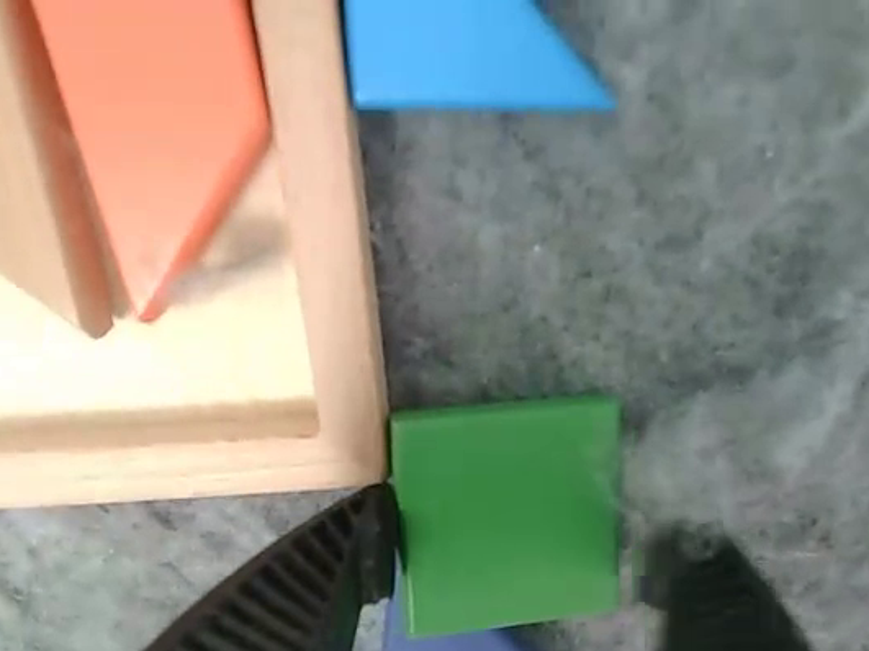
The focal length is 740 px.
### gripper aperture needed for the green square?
3.5 centimeters

